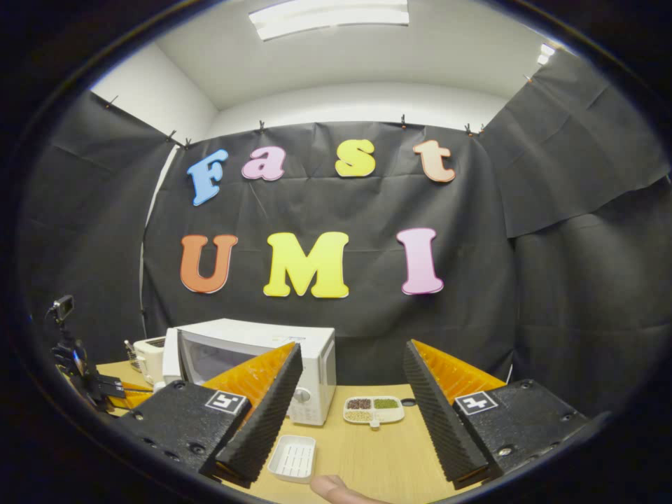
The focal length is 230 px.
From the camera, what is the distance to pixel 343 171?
3.240ft

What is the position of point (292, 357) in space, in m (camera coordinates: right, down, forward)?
(-0.028, 0.075, 0.125)

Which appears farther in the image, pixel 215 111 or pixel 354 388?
pixel 215 111

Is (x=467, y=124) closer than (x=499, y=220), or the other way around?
(x=499, y=220)

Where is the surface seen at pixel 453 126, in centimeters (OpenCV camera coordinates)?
(68.7, -85.8, 99.6)

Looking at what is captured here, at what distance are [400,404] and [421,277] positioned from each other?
536mm

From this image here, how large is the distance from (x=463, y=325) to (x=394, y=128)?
1143 millimetres

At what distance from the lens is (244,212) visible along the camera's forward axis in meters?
0.939

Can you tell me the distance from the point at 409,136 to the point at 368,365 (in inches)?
49.53

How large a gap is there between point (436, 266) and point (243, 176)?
984mm

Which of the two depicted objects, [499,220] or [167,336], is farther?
[499,220]

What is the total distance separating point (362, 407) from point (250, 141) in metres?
1.390

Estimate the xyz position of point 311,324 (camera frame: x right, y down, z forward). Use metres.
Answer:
(-0.100, 0.324, 0.843)

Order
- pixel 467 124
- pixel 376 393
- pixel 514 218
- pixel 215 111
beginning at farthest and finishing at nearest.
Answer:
pixel 215 111 → pixel 467 124 → pixel 514 218 → pixel 376 393

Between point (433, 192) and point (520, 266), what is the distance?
20.81 inches

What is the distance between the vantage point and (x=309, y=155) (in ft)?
3.318

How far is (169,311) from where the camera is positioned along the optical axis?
77.1 cm

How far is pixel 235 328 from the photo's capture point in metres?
0.591

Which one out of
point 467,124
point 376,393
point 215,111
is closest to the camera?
point 376,393

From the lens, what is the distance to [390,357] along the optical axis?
765mm

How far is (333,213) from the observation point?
94.8 centimetres

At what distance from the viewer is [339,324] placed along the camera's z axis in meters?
0.829

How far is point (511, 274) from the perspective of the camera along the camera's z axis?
714mm
